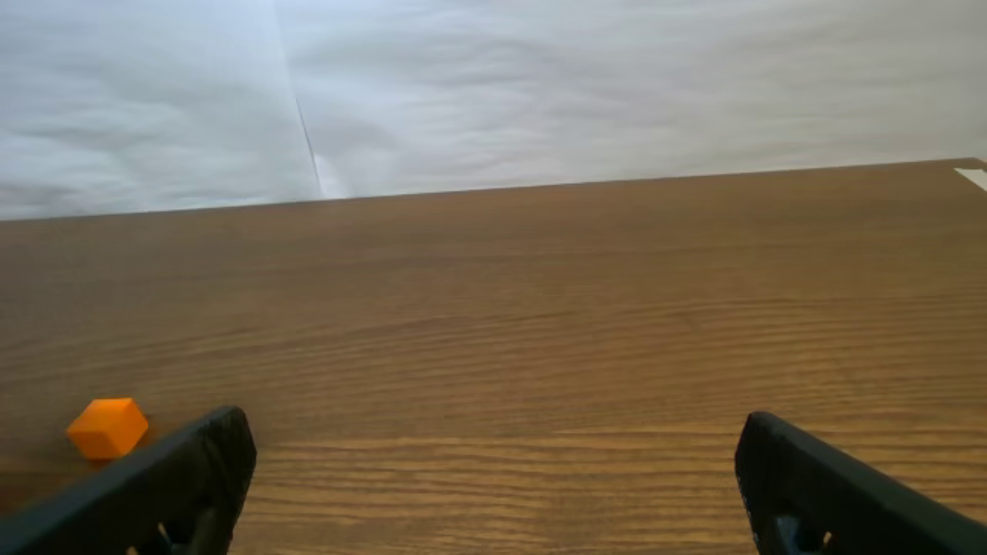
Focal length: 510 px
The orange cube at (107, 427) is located 32.1 cm from the end effector's fingertips.
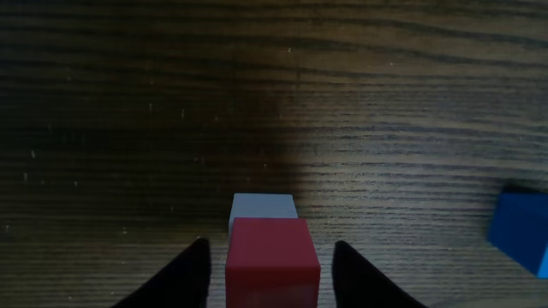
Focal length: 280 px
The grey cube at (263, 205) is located 2.2 cm from the end effector's fingertips.
